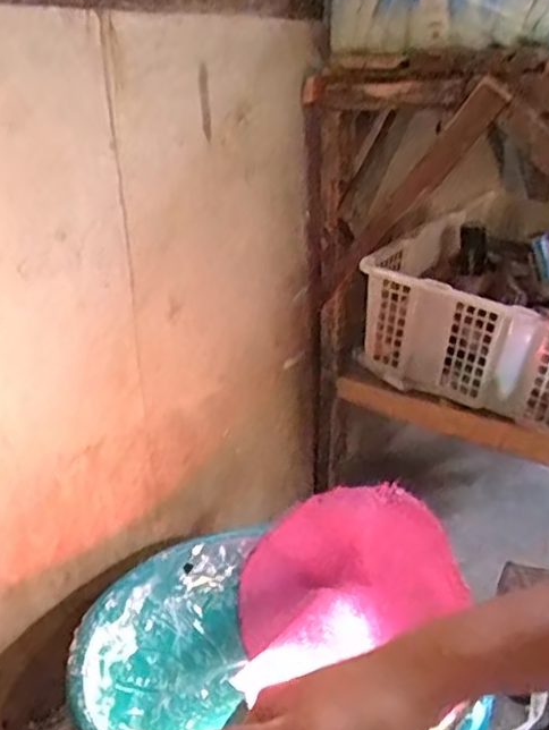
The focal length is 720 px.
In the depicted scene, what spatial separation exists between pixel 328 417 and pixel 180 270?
0.47 metres

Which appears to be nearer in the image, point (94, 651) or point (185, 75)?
point (94, 651)

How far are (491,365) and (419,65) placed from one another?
0.39 meters

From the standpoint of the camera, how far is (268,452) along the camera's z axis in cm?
115.3

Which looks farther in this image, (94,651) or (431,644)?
(94,651)

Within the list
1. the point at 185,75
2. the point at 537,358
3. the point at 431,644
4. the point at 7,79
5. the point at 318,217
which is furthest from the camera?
the point at 318,217

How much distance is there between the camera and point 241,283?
101.6 cm

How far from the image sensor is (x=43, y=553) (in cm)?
81.3

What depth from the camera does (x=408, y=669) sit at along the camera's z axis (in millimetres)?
315

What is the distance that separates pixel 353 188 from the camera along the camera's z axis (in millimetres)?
1054

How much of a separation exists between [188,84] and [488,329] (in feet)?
1.56

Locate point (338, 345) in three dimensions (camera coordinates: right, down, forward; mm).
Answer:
(103, -30, 1169)

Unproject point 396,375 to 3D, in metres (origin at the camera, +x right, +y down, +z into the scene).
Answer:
(0.180, 0.017, 1.065)

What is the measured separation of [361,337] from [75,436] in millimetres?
490

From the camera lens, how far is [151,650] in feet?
2.86

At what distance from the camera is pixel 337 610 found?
2.956 ft

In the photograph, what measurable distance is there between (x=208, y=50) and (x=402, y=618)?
73.1cm

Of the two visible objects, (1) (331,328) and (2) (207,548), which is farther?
(1) (331,328)

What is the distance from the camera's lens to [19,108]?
697 millimetres

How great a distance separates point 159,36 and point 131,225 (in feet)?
0.65

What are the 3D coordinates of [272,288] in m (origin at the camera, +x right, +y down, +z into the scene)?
(-0.003, -0.113, 1.090)

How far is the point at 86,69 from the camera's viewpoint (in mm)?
750

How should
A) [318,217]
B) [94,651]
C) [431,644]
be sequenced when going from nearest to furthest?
[431,644] < [94,651] < [318,217]
